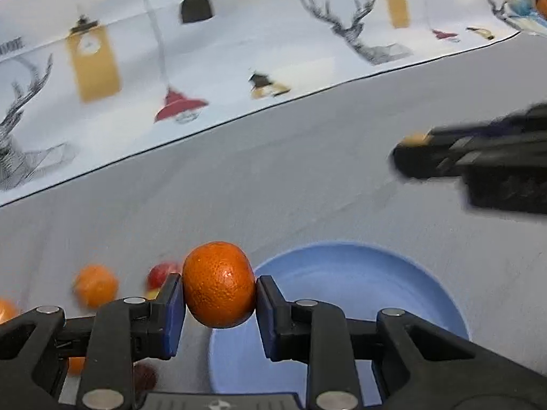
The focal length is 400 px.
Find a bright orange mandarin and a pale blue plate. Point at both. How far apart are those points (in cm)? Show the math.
Bright orange mandarin: at (218, 284), depth ≈ 14.0 cm
Pale blue plate: at (384, 284), depth ≈ 31.4 cm
Gap in the image plane ≈ 14.8 cm
Depth gap = 31.4 - 14.0 = 17.4 cm
Distance = √(gap in the image plane² + depth gap²) = √(14.8² + 17.4²) = 22.8 cm
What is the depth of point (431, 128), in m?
0.492
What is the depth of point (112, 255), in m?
0.371
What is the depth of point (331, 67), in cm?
63.1
